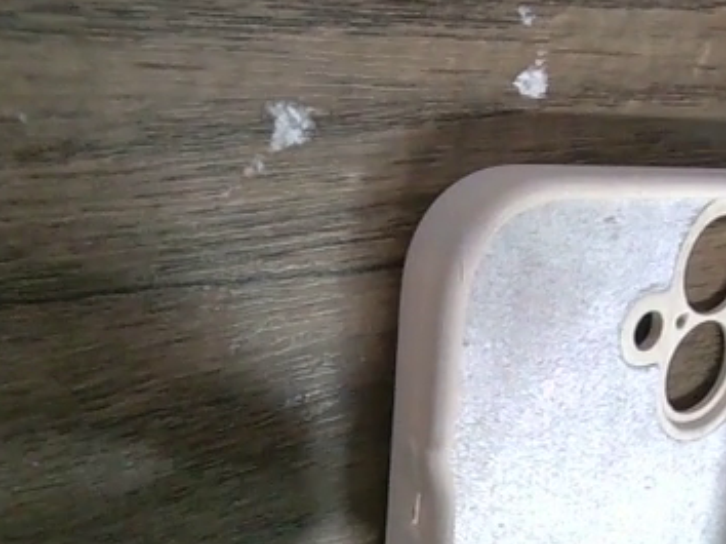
Tell me if the point at column 179, row 493 is beyond 5cm from the camera.
yes

Find the real distance, not the image one, between the point at column 329, row 423 and the point at column 179, row 493. [cm] Round it.
2cm

What's the distance between the point at column 546, row 232 and the point at column 232, row 27 in cm? Round it.
5cm

The point at column 626, row 409 is how far from the camera in cm? Round it.
12cm

How far from the point at column 626, row 409 is the point at column 464, row 467 in cm? Round it.
3cm

